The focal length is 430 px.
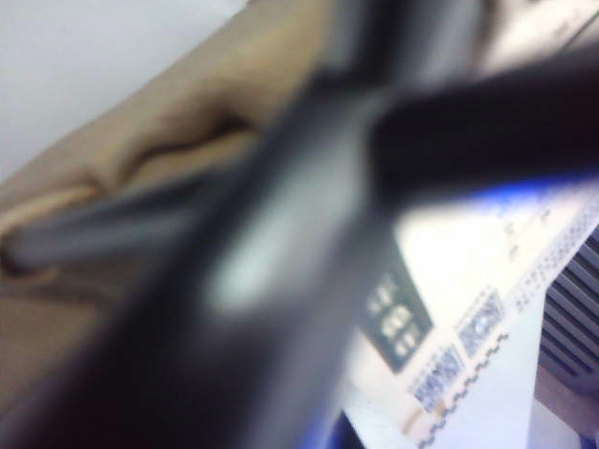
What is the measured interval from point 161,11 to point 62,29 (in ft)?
0.168

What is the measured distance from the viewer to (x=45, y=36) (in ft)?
0.600

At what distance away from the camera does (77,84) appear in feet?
0.591

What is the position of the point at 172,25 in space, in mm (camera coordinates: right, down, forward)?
(-64, -100, 219)

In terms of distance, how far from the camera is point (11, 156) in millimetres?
155

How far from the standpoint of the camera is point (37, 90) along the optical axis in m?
0.171

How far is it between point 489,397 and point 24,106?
0.238m

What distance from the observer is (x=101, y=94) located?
0.183 metres

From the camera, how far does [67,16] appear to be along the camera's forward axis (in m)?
0.192

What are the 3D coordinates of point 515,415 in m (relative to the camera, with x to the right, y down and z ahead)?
(0.106, 0.094, 0.211)

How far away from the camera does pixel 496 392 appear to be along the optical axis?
0.212 metres

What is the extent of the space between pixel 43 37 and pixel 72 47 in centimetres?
1.1

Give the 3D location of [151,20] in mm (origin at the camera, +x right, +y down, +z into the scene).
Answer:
(-72, -100, 214)

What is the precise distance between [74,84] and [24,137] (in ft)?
0.108

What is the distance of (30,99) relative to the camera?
16.8 centimetres

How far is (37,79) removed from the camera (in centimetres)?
17.3

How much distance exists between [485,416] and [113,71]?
0.757 feet

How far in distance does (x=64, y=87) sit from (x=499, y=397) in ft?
0.791
